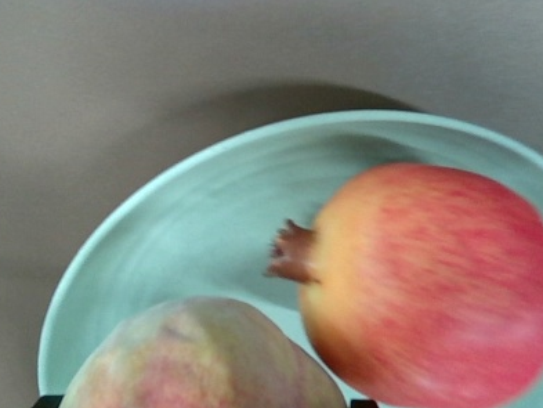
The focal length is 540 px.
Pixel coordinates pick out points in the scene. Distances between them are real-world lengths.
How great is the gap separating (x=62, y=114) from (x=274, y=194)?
7.9cm

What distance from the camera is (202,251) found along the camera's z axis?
20.0 centimetres

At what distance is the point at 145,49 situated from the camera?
176mm

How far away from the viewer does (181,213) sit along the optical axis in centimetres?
18.7

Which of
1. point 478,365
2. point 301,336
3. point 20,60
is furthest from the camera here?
point 301,336

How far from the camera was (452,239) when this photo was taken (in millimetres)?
149

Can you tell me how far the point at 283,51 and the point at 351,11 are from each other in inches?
1.00

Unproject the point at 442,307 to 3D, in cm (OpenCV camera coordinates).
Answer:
(4.7, 2.8, 14.7)

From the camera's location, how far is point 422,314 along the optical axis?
14.8 centimetres

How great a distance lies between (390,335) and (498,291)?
0.103 feet

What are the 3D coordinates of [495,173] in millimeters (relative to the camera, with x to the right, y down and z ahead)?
(80, -11, 194)

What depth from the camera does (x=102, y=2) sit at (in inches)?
6.65

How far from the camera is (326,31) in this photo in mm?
180

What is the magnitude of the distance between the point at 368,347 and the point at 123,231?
0.089 meters

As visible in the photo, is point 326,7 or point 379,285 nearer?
point 379,285

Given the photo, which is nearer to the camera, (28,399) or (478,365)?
(478,365)

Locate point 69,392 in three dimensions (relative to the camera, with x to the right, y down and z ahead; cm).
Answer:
(-5.2, 4.8, 13.3)

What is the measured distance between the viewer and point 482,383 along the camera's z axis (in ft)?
0.494

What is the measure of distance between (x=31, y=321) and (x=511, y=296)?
0.591 feet

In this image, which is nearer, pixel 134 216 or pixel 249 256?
pixel 134 216

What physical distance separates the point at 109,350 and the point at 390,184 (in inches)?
3.62

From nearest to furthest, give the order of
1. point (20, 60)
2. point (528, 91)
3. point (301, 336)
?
point (20, 60), point (528, 91), point (301, 336)

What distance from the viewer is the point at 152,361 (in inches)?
4.85
